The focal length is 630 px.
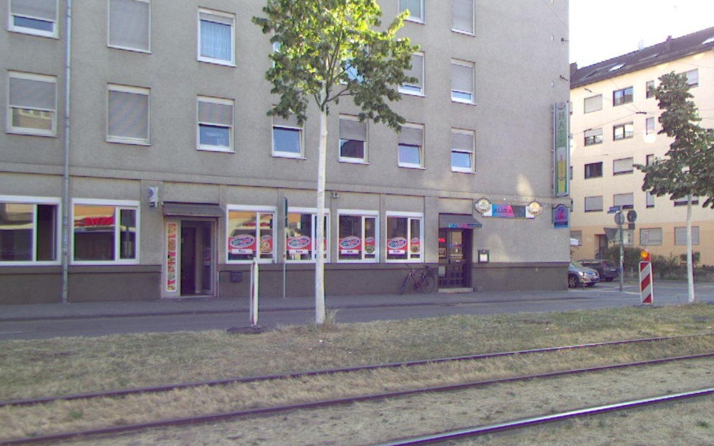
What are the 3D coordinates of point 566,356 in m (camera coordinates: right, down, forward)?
(2.95, 1.80, 8.62)

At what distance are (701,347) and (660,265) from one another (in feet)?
122

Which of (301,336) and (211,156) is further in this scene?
(211,156)

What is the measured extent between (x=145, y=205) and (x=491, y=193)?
13654 millimetres

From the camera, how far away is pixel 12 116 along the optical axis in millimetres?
20894

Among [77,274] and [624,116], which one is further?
[624,116]

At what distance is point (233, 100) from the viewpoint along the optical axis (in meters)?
20.7

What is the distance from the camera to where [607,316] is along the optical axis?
12578 millimetres

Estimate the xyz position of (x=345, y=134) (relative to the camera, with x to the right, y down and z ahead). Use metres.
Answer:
(-0.40, -3.08, 22.76)

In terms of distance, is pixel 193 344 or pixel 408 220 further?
pixel 408 220

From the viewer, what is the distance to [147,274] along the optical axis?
63.3 ft

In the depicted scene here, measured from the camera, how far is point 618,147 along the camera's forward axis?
50.2 metres

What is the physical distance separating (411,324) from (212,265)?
10716 millimetres

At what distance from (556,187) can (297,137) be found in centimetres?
1199

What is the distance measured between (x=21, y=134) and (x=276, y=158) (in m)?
7.44

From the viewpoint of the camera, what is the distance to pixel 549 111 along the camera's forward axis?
2752cm

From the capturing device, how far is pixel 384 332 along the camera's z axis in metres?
10.4

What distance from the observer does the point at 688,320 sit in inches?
492

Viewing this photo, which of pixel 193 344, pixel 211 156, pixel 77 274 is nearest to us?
pixel 193 344

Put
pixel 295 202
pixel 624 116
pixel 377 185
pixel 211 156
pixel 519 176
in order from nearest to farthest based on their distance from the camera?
1. pixel 211 156
2. pixel 295 202
3. pixel 377 185
4. pixel 519 176
5. pixel 624 116

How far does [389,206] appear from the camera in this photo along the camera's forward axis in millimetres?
23444

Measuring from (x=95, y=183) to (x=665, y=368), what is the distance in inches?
637

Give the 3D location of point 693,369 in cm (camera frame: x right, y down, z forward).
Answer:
(422, 176, 759)
